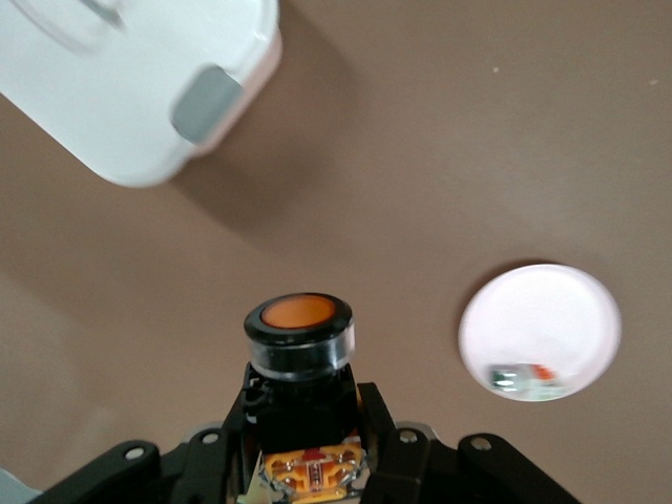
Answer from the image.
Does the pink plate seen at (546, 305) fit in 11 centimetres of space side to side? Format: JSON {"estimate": false}
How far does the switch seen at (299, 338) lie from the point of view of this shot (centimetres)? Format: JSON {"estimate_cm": 11.7}
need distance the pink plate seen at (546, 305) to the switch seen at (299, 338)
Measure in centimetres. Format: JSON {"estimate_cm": 47.4}
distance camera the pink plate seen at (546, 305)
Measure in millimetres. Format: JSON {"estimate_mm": 504}
